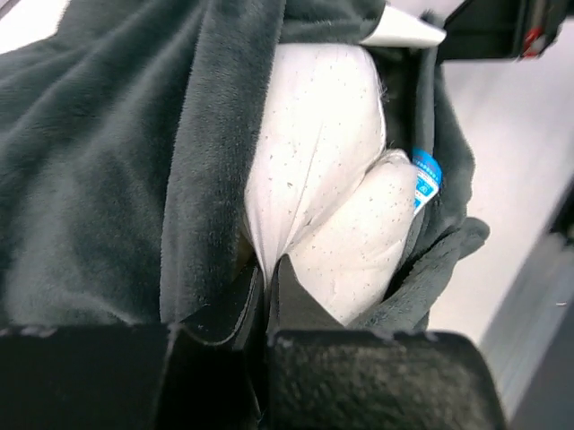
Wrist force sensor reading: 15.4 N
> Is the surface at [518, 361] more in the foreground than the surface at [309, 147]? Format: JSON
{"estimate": false}
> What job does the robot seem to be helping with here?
Putting a pillow into its cover, or taking it out
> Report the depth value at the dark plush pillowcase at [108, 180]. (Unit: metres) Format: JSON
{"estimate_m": 0.198}
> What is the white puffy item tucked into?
It is tucked into a dark grey, plush fabric cover.
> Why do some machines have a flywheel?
A flywheel stores spinning energy and helps keep a machine's speed steady.
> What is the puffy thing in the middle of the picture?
It looks like a white pillow or cushion, bunched up and creased.
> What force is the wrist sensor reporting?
15.4 N
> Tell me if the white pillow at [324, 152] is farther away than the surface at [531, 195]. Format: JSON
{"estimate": false}
